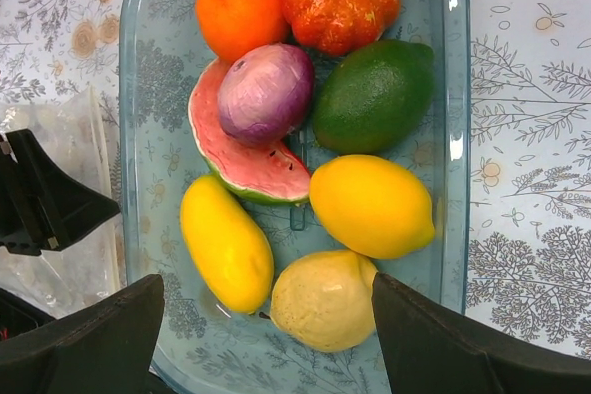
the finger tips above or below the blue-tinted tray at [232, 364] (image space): above
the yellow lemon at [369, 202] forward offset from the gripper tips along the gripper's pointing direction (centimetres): 9
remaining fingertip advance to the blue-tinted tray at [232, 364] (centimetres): 6
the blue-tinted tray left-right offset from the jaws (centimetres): 4 left
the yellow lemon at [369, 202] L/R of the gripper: right
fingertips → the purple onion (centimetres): 15
